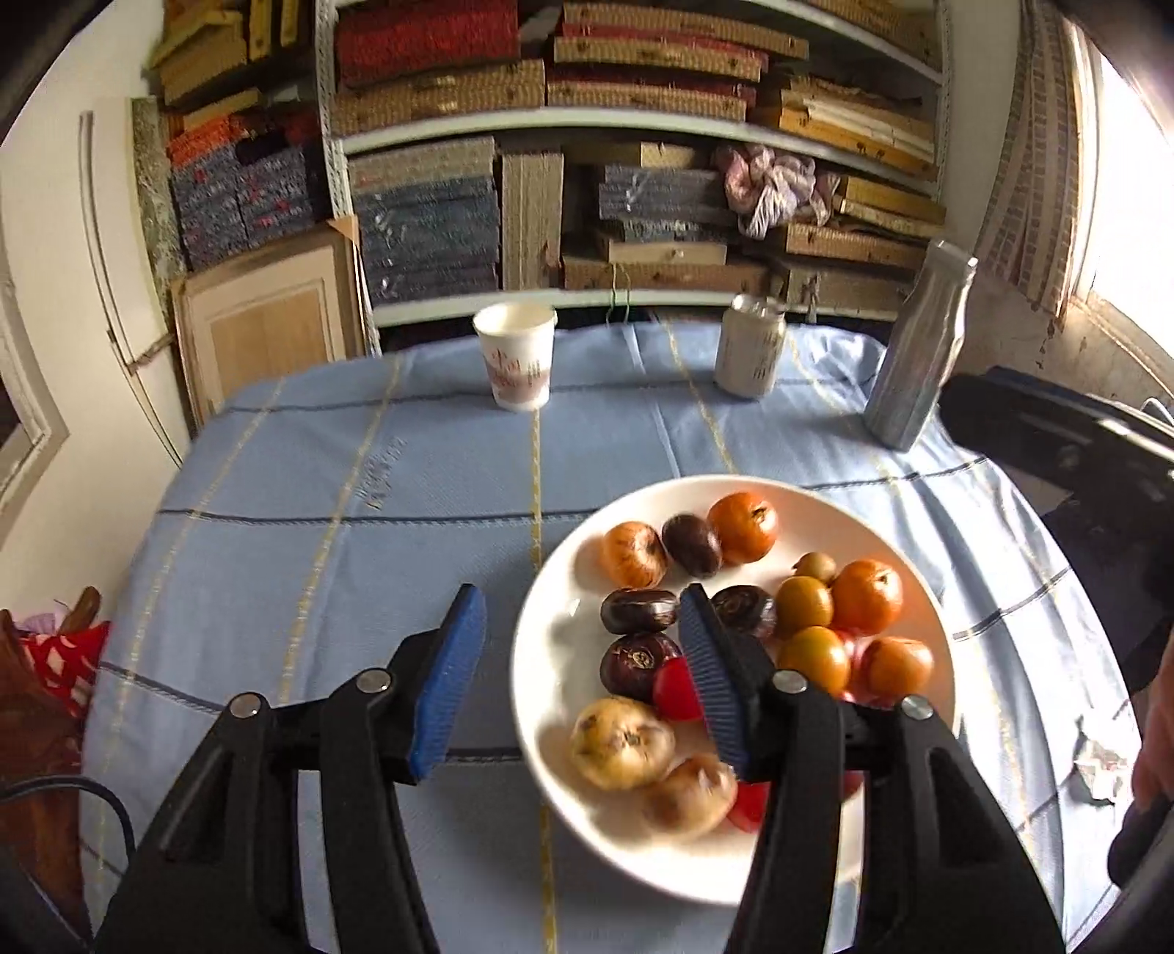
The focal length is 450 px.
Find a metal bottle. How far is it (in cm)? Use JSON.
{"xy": [927, 339], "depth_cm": 30.6}
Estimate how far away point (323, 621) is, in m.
0.25
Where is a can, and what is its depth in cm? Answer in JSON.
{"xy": [752, 323], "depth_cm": 37.7}
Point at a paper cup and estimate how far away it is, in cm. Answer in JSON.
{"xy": [515, 332], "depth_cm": 35.2}
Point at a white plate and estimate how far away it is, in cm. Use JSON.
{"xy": [560, 641], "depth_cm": 22.4}
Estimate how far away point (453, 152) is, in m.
0.89
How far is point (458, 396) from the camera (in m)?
0.43
